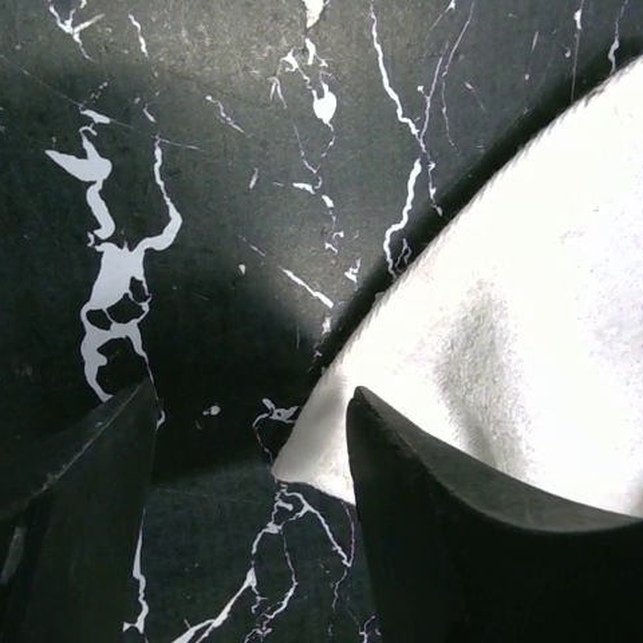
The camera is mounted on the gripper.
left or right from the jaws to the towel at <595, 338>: right
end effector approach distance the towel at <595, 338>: 29 mm
